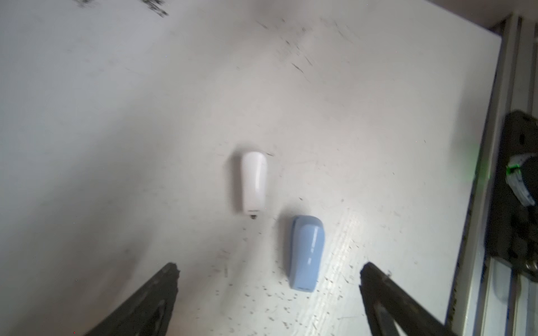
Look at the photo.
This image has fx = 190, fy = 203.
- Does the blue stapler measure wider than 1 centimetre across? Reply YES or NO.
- YES.
